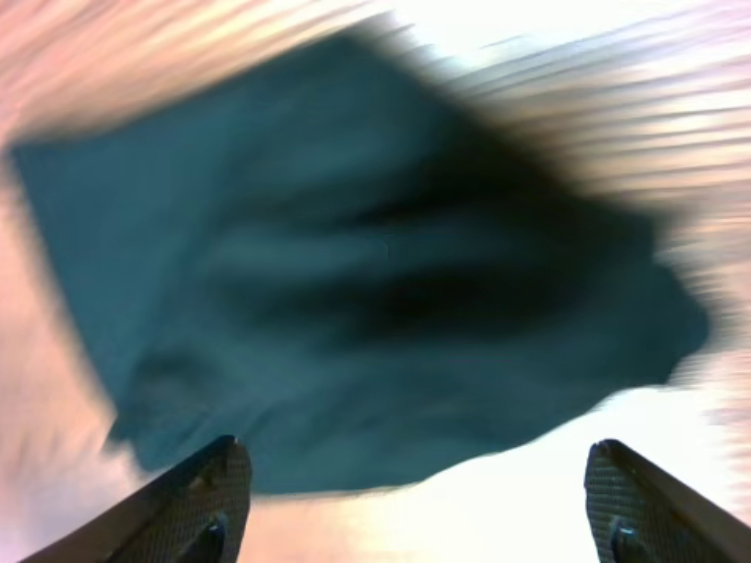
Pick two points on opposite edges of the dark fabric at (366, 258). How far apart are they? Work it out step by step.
True size ≈ 22.9 cm
Edges: (296, 52), (438, 469)
Size in the image = sqrt((438 - 296)^2 + (469 - 52)^2) = 441 px
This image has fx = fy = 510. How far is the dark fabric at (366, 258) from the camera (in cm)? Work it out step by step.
Depth = focal length * true size / size in the image = 510 * 22.9 / 441 = 26.5 cm
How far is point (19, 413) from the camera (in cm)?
36.2
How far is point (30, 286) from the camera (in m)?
0.311
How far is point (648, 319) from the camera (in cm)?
23.1
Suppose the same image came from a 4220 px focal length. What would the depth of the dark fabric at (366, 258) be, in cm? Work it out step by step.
Depth = focal length * true size / size in the image = 4220 * 22.9 / 441 = 219.1 cm
